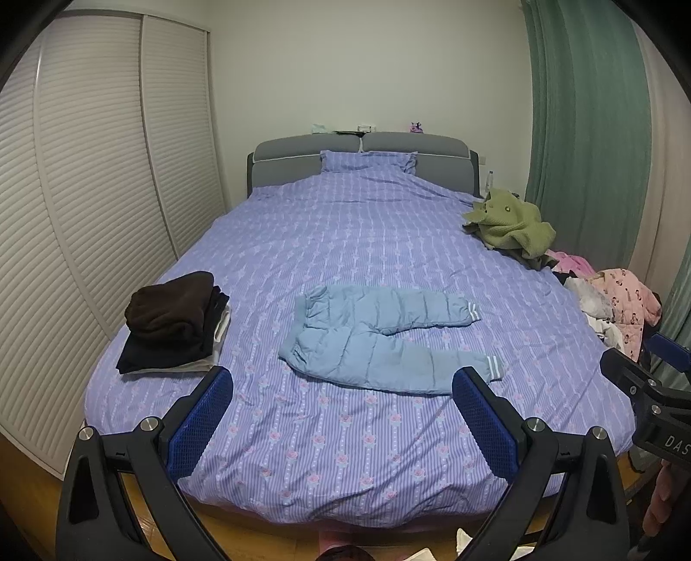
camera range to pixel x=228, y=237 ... 120.4 centimetres
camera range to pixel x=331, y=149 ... 182.7 centimetres
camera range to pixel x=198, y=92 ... 155.3 centimetres
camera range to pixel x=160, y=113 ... 122.3 centimetres
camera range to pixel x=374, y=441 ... 44.3 centimetres
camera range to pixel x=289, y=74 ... 165.2 centimetres
